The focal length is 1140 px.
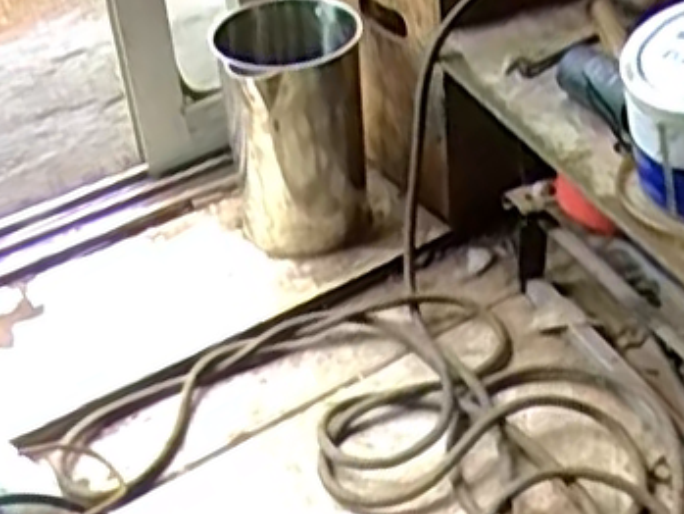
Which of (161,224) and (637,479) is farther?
(161,224)

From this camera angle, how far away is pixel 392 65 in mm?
1074

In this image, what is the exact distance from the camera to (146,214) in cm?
112.5

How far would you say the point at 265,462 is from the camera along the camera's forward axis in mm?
892

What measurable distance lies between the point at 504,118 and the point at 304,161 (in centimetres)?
24.9

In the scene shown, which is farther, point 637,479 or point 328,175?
point 328,175

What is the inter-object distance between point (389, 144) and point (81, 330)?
352 millimetres

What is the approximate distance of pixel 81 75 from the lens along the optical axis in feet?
4.158

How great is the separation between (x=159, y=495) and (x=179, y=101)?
0.420 meters

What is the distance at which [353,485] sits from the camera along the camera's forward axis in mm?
866

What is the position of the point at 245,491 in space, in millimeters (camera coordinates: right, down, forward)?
(-72, 177, 865)

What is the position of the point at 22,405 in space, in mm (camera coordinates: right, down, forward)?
(-259, 120, 932)

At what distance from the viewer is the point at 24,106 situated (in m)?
1.229

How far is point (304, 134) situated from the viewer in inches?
40.21

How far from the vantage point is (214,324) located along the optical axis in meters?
1.000

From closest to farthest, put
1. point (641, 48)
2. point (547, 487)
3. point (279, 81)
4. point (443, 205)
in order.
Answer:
point (641, 48) → point (547, 487) → point (279, 81) → point (443, 205)

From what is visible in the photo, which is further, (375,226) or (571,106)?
(375,226)

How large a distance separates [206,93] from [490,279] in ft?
1.121

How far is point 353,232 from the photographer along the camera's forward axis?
3.573 ft

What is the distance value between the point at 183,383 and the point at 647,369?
38.5cm

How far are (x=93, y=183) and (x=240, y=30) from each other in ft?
0.802

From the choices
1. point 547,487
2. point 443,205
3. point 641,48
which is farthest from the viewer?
point 443,205

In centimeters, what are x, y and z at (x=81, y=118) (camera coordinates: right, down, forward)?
(-27.9, -14.8, 122.6)
